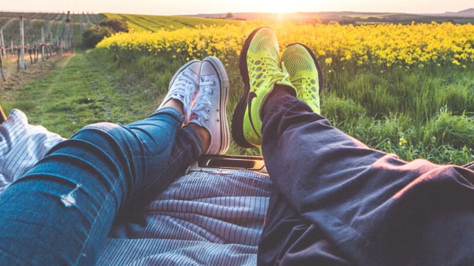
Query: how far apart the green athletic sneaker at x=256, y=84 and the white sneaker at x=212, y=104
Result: around 113 mm
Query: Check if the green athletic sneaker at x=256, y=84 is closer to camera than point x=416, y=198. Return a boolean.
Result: false
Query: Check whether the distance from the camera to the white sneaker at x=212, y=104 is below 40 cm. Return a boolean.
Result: false
